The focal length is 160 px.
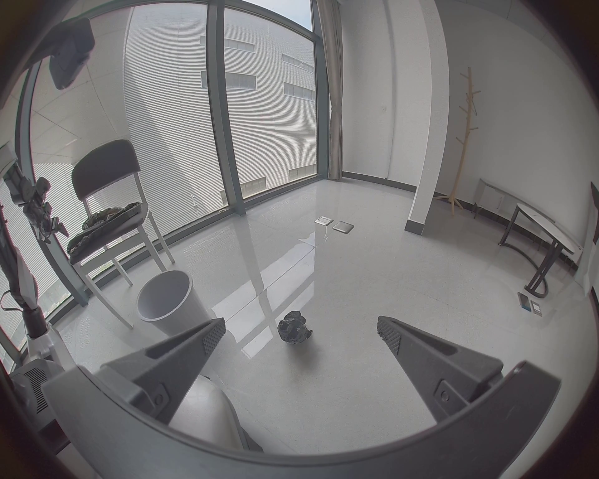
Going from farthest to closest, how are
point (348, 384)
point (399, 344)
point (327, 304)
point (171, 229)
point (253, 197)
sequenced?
1. point (253, 197)
2. point (171, 229)
3. point (327, 304)
4. point (348, 384)
5. point (399, 344)

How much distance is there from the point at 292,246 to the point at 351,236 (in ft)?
1.35

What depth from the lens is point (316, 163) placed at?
227.9 centimetres

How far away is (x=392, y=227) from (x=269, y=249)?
94.2cm

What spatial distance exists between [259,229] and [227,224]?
0.32 m

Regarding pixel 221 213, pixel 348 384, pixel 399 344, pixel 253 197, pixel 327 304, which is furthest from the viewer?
pixel 253 197

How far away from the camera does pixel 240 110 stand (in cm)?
116.4

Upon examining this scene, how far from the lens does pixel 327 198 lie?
1672 millimetres

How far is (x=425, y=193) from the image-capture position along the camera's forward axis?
0.91 m

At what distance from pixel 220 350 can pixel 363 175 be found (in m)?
2.57

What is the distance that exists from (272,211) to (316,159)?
1321 millimetres

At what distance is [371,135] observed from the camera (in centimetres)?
189.0

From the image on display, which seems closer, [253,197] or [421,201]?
[421,201]

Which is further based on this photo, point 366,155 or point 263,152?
point 366,155

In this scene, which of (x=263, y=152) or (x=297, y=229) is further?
(x=263, y=152)

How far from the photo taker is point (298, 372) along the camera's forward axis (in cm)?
43.9

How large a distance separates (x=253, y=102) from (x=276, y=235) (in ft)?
4.28

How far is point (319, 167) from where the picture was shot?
229.0cm

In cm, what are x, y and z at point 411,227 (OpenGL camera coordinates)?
(85.0, 9.3, -107.5)

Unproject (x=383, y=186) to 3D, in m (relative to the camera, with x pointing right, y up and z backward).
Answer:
(1.193, 0.751, -2.051)

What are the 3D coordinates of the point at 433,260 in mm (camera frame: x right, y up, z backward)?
(836, -129, -820)

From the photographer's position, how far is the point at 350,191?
185.3 cm

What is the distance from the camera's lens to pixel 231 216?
141.0 centimetres
